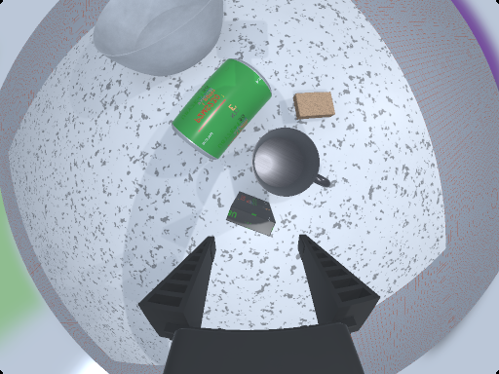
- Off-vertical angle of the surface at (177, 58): 8°
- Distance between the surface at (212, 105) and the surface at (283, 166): 12.4 cm
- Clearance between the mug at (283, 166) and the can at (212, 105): 2.5 cm
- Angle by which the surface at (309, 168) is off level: 88°
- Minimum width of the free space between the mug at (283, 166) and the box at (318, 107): 3.0 cm
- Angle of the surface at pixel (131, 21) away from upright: 10°
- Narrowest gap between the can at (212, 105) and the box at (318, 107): 3.6 cm
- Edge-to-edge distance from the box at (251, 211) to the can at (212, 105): 4.9 cm
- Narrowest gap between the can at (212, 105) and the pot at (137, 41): 4.5 cm
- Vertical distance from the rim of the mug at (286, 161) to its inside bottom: 6.0 cm
